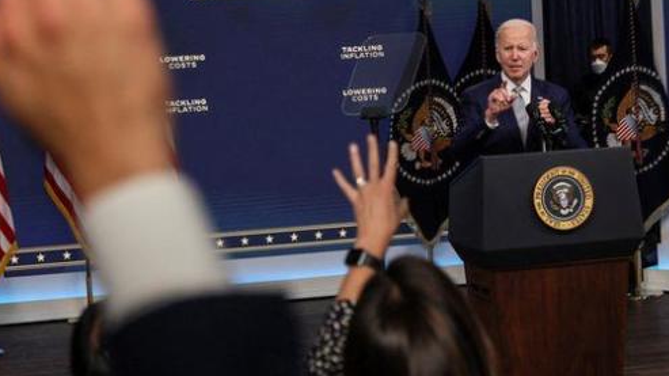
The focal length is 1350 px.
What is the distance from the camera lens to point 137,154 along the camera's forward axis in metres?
0.54

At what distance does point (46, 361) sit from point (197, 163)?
210 centimetres

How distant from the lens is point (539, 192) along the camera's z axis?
4.55 metres

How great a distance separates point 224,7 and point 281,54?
497 millimetres

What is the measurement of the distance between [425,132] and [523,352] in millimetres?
4391

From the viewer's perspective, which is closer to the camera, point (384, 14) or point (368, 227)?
point (368, 227)

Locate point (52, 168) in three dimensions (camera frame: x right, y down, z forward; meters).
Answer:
(-1.72, -0.12, 8.20)

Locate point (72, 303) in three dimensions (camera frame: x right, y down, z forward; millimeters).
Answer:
(-1748, 769, 8924)

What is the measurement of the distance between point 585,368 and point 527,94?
143 centimetres

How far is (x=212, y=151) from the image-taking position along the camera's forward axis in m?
9.11

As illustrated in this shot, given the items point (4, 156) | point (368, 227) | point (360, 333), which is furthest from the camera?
point (4, 156)

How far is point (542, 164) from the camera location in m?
4.56

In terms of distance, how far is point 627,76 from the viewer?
8577 mm

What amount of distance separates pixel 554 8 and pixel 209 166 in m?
2.54

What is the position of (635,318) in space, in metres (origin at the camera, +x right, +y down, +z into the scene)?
(1.78, 0.77, 7.99)

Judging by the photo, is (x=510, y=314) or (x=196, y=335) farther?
(x=510, y=314)

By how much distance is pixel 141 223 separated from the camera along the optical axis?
0.54 metres

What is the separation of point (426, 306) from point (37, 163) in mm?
7519

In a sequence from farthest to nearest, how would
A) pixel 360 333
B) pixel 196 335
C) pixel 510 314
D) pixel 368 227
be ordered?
1. pixel 510 314
2. pixel 368 227
3. pixel 360 333
4. pixel 196 335

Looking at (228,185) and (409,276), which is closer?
(409,276)

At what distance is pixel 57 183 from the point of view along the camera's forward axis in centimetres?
829

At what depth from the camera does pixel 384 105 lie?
4.27 metres

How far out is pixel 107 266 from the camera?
1.80ft
